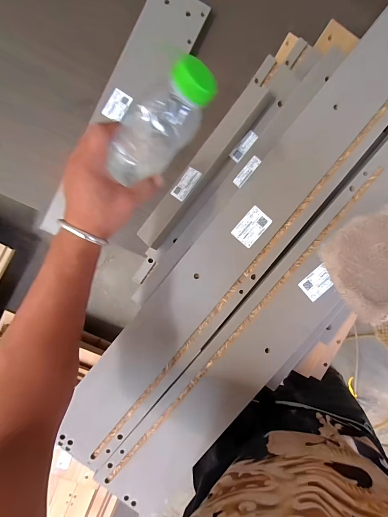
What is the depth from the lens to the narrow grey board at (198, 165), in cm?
47.4
